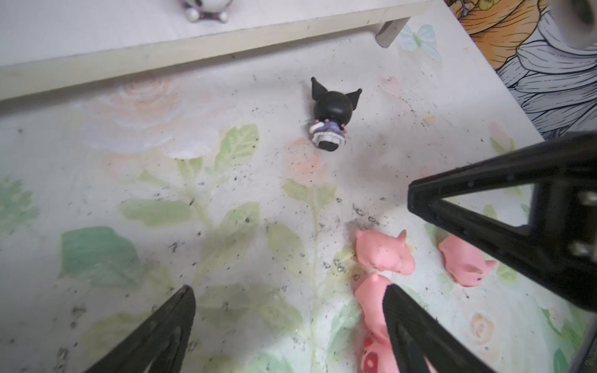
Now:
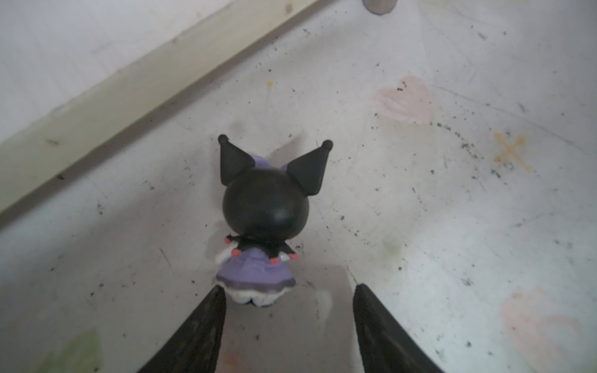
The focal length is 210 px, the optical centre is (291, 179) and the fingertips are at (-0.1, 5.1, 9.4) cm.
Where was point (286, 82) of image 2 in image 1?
[340, 58]
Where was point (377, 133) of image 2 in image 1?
[378, 93]
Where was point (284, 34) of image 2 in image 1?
[340, 37]
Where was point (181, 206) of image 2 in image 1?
[293, 90]
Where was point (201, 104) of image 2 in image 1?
[301, 52]
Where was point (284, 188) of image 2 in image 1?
[346, 100]
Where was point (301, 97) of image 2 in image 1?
[346, 67]
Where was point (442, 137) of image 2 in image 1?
[404, 104]
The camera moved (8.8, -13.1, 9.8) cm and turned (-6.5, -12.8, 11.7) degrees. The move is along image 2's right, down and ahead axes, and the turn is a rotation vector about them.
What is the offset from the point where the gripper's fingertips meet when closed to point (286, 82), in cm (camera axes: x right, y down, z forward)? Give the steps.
In image 1: (340, 58)
Lens distortion: small, but non-square pixels can throw off triangulation
Estimated depth ≈ 13.3 cm
Right of the camera ≈ -0.3 cm
Down from the camera ≈ -5.8 cm
From the fingertips = (right, down, depth) − fingertips = (-0.3, -5.8, 13.3) − (-0.1, 5.1, 9.4) = (-0.2, -10.9, 3.9) cm
Between the fingers? no
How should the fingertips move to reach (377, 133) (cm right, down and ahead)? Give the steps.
In image 1: (378, 93)
Lens distortion: small
Without the rotation = (378, 93) rotated by (6.5, 12.8, -11.7) degrees = (421, 26)
Shift in y = 26 − 133 = -107 px
Pixels from centre = 26 − 179 = -153 px
Depth = (focal length × move down − pixels from centre × move ahead) / shift = (210 × (-13.1) − (-153) × 9.8) / (-107) = (-2751 − (-1499.4)) / (-107) = -1251.6 / (-107) = 11.7 cm
Right of the camera ≈ 4.9 cm
Down from the camera ≈ -2.4 cm
From the fingertips = (right, down, depth) − fingertips = (4.9, -2.4, 11.7) − (-0.1, 5.1, 9.4) = (5.0, -7.5, 2.3) cm
Between the fingers? no
